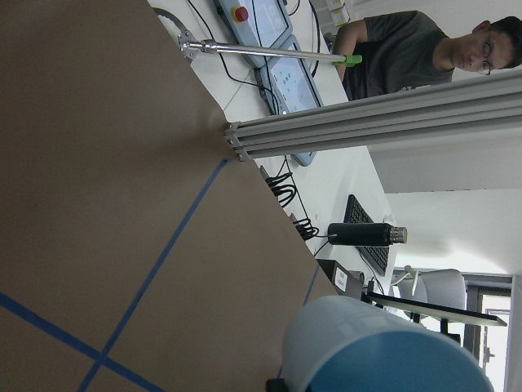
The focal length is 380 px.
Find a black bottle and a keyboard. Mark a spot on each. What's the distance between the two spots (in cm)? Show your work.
Black bottle: at (356, 234), depth ≈ 114.9 cm
Keyboard: at (360, 216), depth ≈ 146.6 cm
Difference in the image plane ≈ 10.4 cm
Depth difference = 146.6 − 114.9 = 31.7 cm
Distance = √(difference in the image plane² + depth difference²) = √(10.4² + 31.7²) = 33.4 cm
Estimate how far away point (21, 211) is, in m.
0.386
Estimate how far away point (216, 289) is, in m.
0.647
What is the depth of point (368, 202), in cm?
162.9
